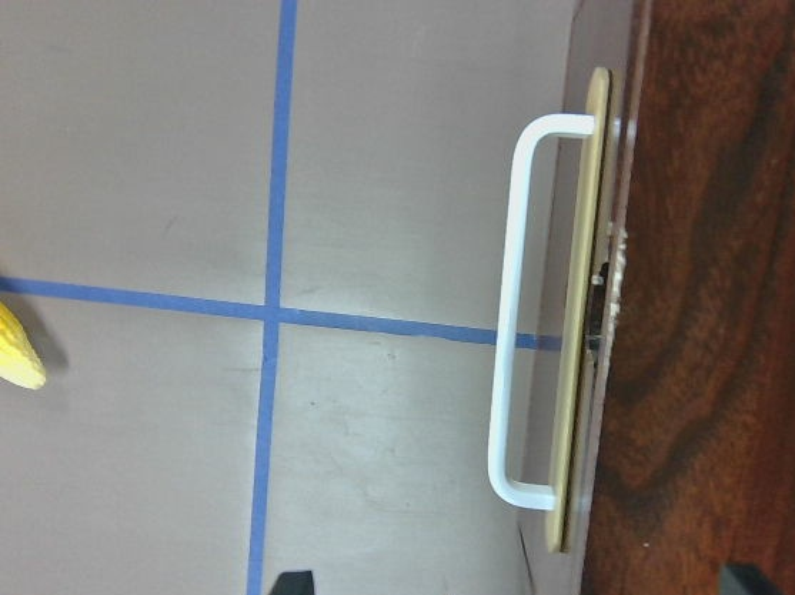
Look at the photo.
For this frame, decide whether the end effector is aligned with the handle to within 1.2 centimetres. Yes or no?
no
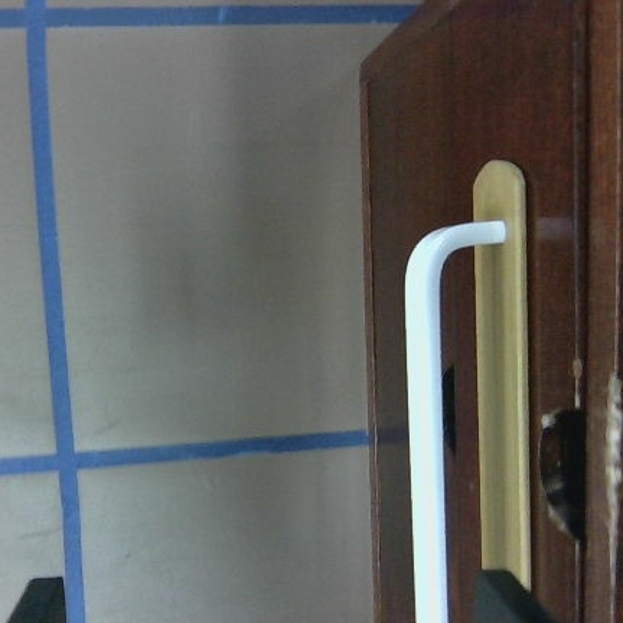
For this frame, decide whether the end effector is aligned with the handle to within 2.6 centimetres. Yes or no?
no
